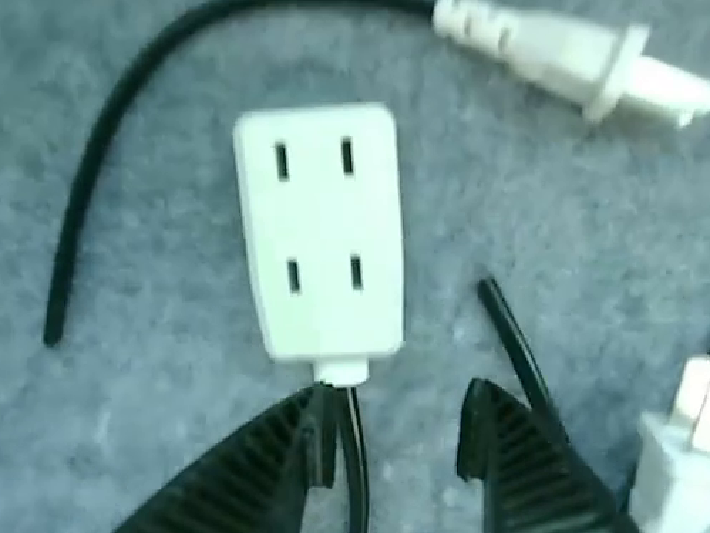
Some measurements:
From where this photo was taken, how far away is the outlet block at pixel (319,235) in inches?

4.9 in

How far is the spot at (477,218) from where the picture was taken in inches?

5.4 in

How far is the spot at (458,343) from where the picture was taken in inches?

5.5 in

Say the depth of the spot at (84,53). (Unit: inches)

5.5 in

